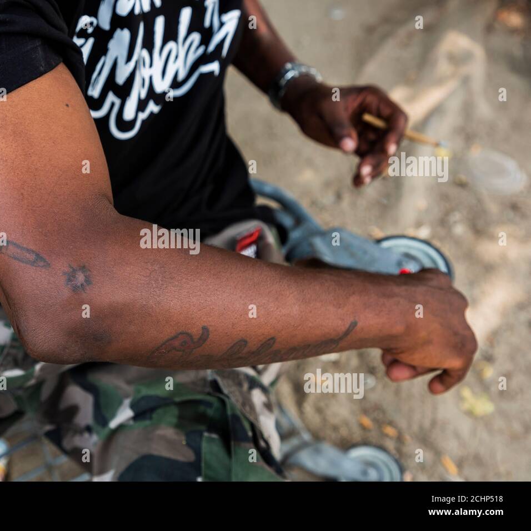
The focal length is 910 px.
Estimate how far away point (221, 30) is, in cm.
80.5
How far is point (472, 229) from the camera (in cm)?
140.8
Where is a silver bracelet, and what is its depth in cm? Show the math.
Pixel: (286, 79)
Edge pixels: (268, 96), (307, 66)
Span in pixels = √((307 − 268)² + (96 − 66)²) = 49 px
Real span ≈ 5.4 cm
Distance from the camera = focal length × real span ÷ span in pixels = 910 × 5.4 ÷ 49 = 100.3 cm
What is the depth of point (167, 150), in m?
0.801
